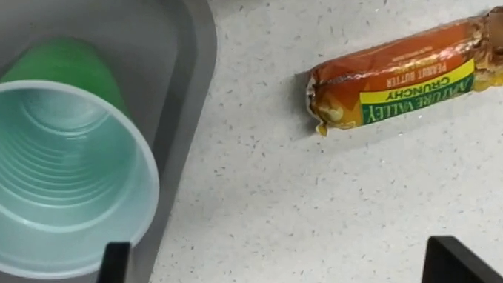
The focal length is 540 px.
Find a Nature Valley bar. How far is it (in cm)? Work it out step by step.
Position in the image: (401, 77)
Edges: (406, 36), (425, 106)
Span in the image = sqrt((425 - 406)**2 + (106 - 36)**2) = 73 px
Actual span ~ 4.3 cm
Depth = focal length * actual span / span in the image = 540 * 4.3 / 73 = 31.8 cm
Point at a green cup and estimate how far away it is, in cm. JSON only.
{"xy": [39, 177], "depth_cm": 28.3}
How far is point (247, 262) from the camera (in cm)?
40.8
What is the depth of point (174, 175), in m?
0.34
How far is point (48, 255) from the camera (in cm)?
24.9
